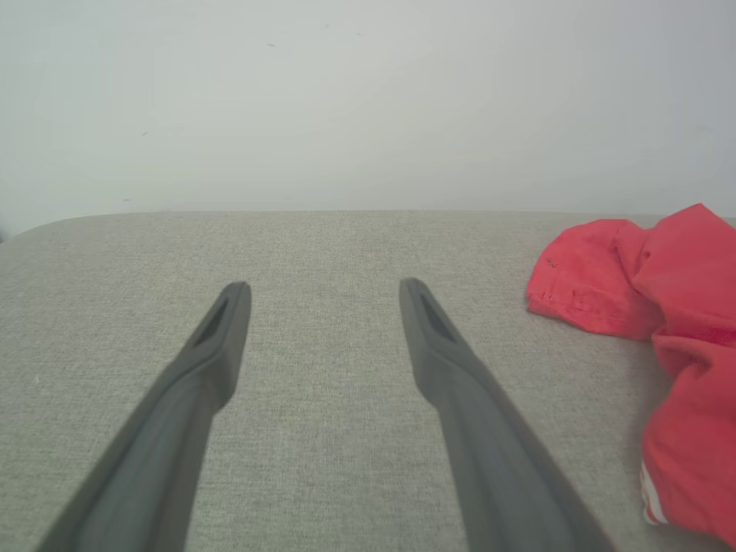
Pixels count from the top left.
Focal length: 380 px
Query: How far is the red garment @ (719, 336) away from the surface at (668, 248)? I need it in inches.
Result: approx. 4.4 in
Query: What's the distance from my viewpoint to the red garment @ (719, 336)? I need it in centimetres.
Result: approx. 19.5 cm
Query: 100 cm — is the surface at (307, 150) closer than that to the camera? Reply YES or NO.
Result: YES
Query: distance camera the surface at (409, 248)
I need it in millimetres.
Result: approx. 355 mm
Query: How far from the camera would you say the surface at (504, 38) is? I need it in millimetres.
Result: approx. 503 mm
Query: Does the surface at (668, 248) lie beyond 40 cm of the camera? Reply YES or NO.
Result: NO
